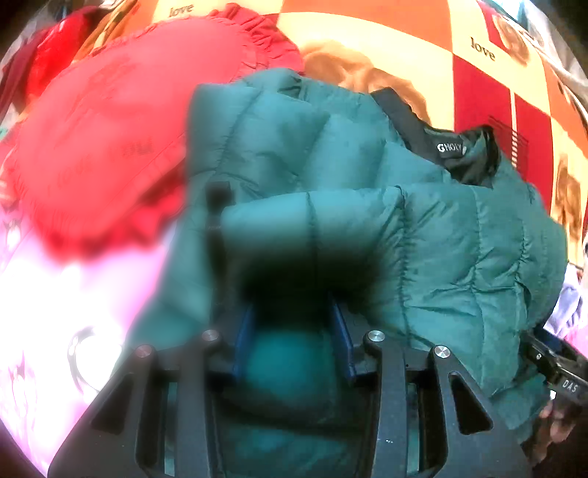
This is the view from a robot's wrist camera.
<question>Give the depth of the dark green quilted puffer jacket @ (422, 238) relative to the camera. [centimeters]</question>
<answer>about 11.4 centimetres</answer>
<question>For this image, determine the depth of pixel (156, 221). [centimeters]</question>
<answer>about 17.1 centimetres</answer>
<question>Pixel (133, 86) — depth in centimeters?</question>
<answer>about 14.6 centimetres</answer>
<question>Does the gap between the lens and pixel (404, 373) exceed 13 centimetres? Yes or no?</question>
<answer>no</answer>
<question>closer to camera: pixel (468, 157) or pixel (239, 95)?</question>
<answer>pixel (239, 95)</answer>
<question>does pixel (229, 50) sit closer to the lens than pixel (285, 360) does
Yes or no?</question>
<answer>no</answer>
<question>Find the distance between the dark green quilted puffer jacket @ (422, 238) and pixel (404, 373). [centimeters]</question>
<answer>about 8.2 centimetres</answer>
